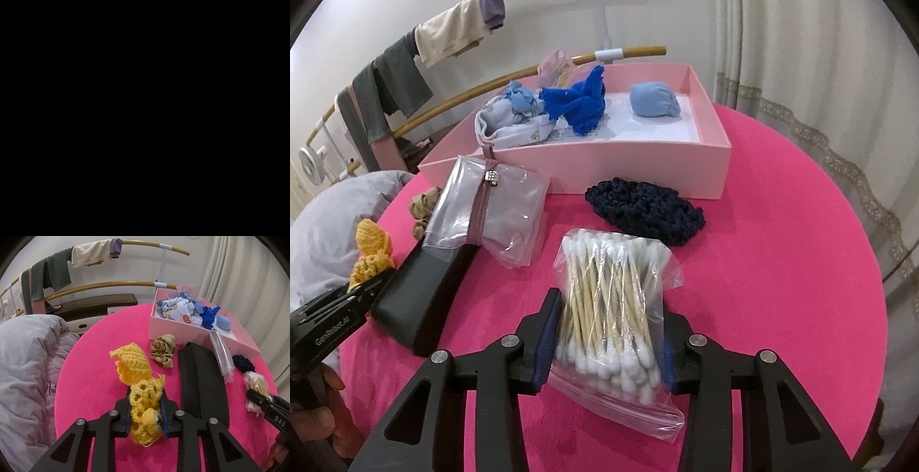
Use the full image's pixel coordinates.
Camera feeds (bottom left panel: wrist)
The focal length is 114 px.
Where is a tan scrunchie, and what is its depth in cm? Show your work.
Position in the image: (163, 348)
Edges: (162, 365), (163, 335)
Size in pixels = √((163 - 162)² + (365 - 335)²) = 30 px
Actual size ≈ 4.4 cm
Depth = focal length × actual size / size in pixels = 114 × 4.4 / 30 = 16.7 cm
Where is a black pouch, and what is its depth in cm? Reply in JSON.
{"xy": [201, 381], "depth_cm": 12.3}
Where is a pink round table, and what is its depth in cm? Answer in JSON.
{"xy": [94, 377], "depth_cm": 14.6}
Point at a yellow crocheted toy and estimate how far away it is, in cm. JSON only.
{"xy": [143, 399], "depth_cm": 9.3}
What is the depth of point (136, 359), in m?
0.11
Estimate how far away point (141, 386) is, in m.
0.10
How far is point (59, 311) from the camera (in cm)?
89.5
